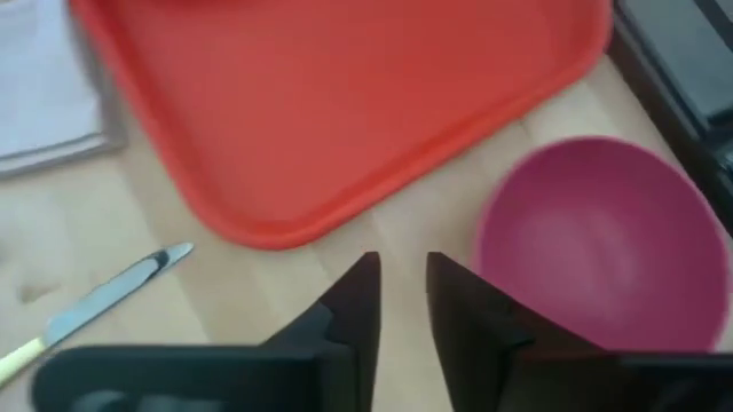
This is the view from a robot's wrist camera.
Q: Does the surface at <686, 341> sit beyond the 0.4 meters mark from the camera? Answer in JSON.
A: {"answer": false}
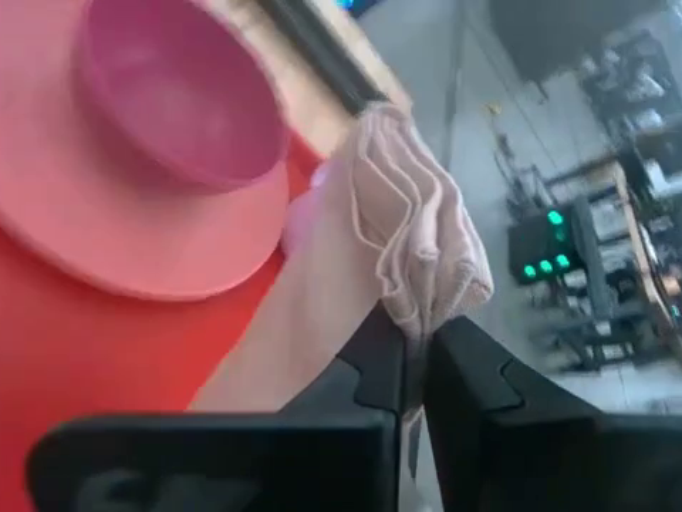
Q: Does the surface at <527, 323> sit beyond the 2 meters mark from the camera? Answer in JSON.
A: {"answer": true}
